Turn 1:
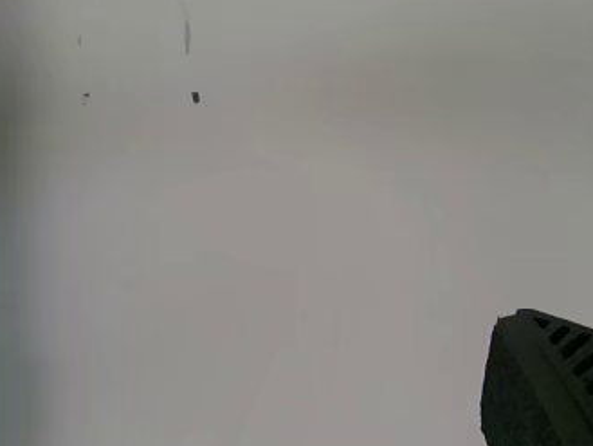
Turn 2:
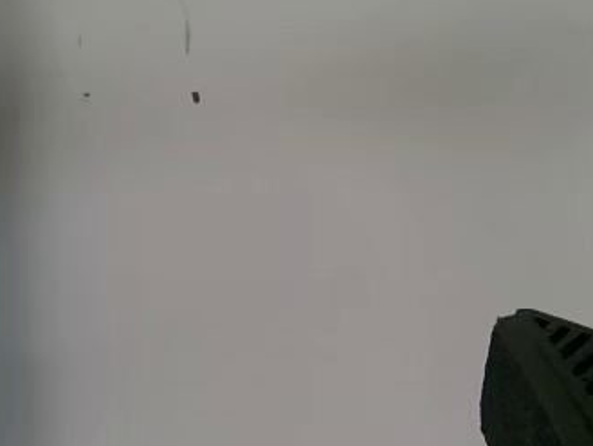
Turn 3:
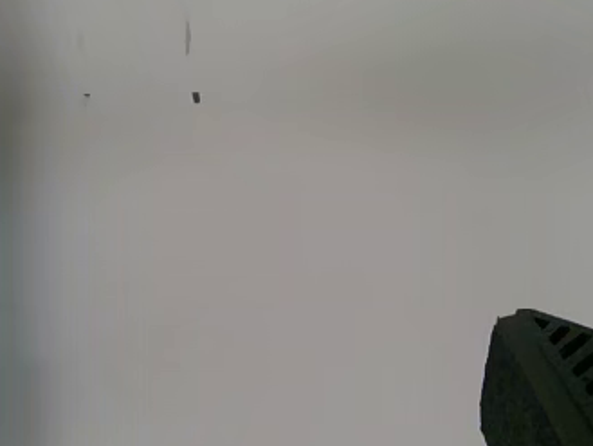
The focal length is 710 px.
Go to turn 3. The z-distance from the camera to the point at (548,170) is 38.9 centimeters.
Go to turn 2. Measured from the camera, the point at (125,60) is 38.6 centimeters away.
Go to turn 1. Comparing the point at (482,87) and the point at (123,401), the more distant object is the point at (482,87).
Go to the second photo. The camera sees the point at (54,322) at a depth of 34.8 centimeters.
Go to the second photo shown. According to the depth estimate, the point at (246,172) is 37.5 centimeters from the camera.
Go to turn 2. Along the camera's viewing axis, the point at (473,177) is 38.5 centimeters out.
